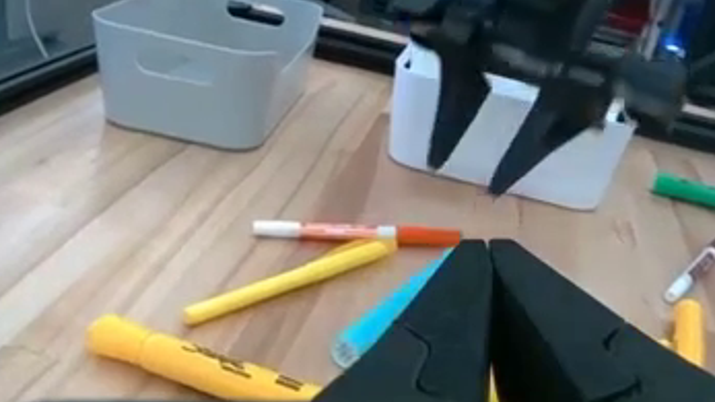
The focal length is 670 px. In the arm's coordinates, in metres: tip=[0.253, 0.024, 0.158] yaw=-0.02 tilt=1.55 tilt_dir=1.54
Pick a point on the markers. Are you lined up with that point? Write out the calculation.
Markers: pixel (427, 236)
Spot straight below the gripper: below the picture
Offset right in the picture ~ 0.020 m
Offset up in the picture ~ 0.298 m
Picture right, in the arm's axes = (cos(yaw), sin(yaw)) = (cos(-0.02), sin(-0.02)) = (1.000, -0.020)
Picture up, in the arm's axes = (-sin(yaw), cos(yaw)) = (0.020, 1.000)
Move = offset right * picture right + offset up * picture up = 0.020 * (1.000, -0.020) + 0.298 * (0.020, 1.000) = (0.026, 0.298) m
Goal = tip + move = (0.253, 0.024) + (0.026, 0.298) = (0.279, 0.322) m
Length of the move = sqrt(0.026**2 + 0.298**2) = 0.299 m
Lined up (within 0.02 m)? 0.299 >= 0.02, so no
